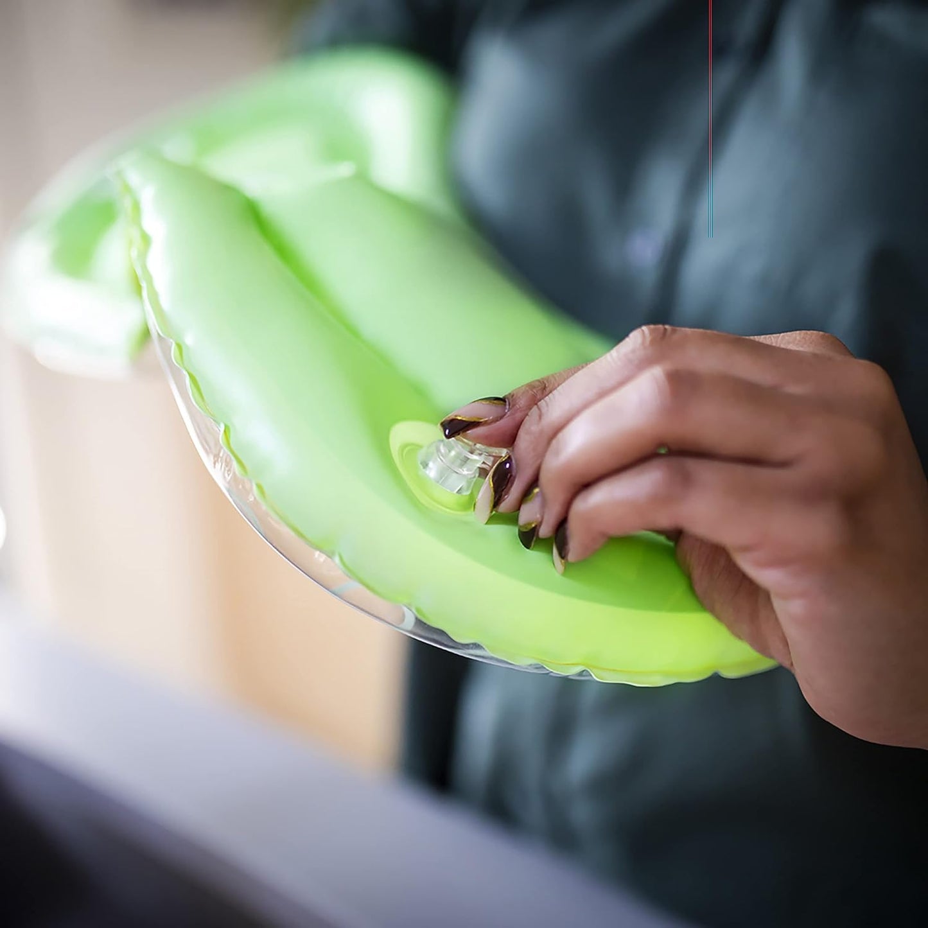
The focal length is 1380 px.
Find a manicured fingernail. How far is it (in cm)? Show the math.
Position in the image: (494, 487)
Edge pixels: (478, 521), (510, 455)
Size in the image = √((510 - 478)² + (521 - 455)²) = 73 px
True size ≈ 1.6 cm
Distance from the camera = focal length × true size / size in the image = 1380 × 1.6 / 73 = 30.2 cm
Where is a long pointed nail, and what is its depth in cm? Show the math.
Position in the image: (474, 415)
Edge pixels: (442, 429), (506, 402)
Size in the image = √((506 - 442)² + (429 - 402)²) = 69 px
True size ≈ 1.5 cm
Distance from the camera = focal length × true size / size in the image = 1380 × 1.5 / 69 = 30.0 cm
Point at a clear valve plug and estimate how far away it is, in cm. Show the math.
Position in the image: (458, 463)
Edge pixels: (419, 465), (505, 453)
Size in the image = √((505 - 419)² + (465 - 453)²) = 87 px
True size ≈ 2.0 cm
Distance from the camera = focal length × true size / size in the image = 1380 × 2.0 / 87 = 31.7 cm
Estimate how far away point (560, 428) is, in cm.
28.6
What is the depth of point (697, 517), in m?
0.277
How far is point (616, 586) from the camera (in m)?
0.313
